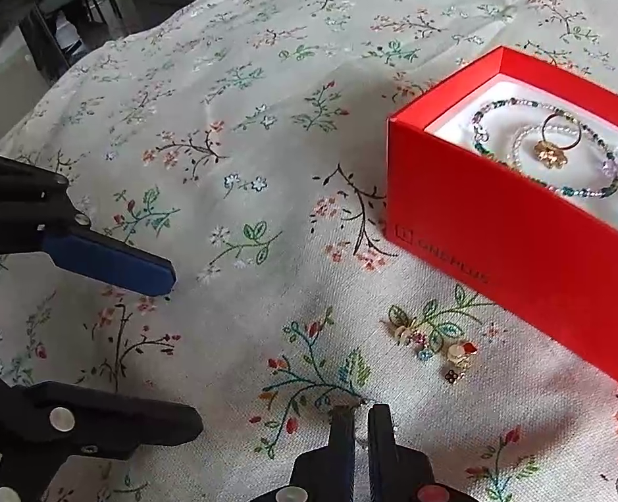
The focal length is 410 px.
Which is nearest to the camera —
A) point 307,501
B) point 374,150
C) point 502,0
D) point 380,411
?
point 307,501

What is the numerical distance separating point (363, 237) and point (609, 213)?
0.320 feet

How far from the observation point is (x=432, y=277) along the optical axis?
0.153 m

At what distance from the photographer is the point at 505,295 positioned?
13.3 cm

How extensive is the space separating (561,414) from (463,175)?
86 mm

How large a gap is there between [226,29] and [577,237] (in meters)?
0.386

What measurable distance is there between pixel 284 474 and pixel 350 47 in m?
0.276

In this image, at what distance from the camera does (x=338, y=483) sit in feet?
0.256

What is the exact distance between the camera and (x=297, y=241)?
17.3 cm

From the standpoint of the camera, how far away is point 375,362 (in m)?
0.137

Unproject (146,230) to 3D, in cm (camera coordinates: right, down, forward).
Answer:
(-8.3, -1.2, 19.5)

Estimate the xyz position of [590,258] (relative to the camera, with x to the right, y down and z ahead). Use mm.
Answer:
(79, -1, 95)

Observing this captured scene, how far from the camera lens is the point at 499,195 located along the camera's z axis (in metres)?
0.108

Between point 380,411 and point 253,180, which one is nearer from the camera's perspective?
point 380,411

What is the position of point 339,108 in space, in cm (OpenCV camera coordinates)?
(1.6, -8.3, 22.5)

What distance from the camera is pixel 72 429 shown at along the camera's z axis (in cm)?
8.3

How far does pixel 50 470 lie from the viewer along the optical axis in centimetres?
7.4

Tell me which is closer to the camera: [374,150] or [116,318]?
[116,318]

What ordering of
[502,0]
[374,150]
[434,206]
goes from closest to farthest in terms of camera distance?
[434,206] → [374,150] → [502,0]

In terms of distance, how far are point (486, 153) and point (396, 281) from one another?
0.060 metres

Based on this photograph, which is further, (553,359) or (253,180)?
(253,180)

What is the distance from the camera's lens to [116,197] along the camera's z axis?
0.211m

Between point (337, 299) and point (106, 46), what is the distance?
1.909 feet
